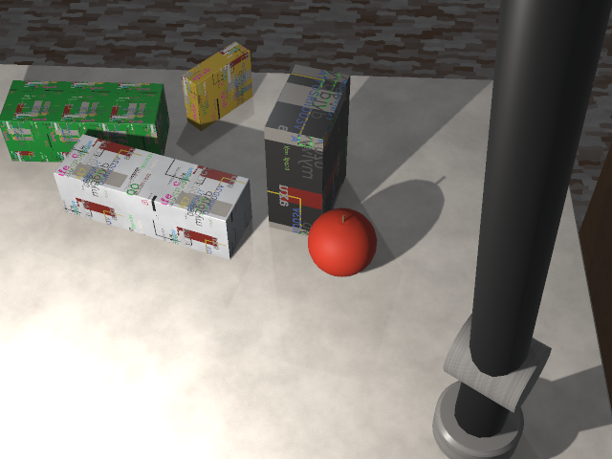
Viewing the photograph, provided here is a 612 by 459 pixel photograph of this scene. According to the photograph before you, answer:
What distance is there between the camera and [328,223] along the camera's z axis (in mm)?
952

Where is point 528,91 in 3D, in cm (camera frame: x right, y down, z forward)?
(10.5, -6.6, 42.4)

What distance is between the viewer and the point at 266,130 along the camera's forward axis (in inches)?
36.08

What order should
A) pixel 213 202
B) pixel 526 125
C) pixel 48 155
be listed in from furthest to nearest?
pixel 48 155 → pixel 213 202 → pixel 526 125

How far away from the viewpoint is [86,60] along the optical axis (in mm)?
2368

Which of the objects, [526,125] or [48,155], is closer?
[526,125]

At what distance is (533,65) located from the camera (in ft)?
1.34

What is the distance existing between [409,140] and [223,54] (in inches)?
10.09

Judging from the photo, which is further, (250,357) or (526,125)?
(250,357)

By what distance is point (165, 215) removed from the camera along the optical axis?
98.5cm

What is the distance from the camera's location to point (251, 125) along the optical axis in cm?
114.5

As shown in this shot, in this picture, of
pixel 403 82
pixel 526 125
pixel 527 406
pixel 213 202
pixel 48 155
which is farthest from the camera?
pixel 403 82

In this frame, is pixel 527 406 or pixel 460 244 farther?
pixel 460 244

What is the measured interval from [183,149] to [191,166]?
0.12 m

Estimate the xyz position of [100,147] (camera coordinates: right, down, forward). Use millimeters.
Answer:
(-235, -94, 1025)

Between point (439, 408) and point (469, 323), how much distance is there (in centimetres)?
13.0

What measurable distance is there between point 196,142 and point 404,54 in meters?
1.37

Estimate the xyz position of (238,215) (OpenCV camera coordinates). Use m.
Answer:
(-0.075, -0.015, 0.992)

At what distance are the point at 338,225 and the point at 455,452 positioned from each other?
0.26m

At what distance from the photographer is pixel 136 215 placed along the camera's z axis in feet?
3.30

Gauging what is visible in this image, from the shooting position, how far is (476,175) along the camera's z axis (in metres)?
1.09

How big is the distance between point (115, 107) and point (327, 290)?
340 millimetres

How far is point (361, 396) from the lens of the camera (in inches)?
35.26
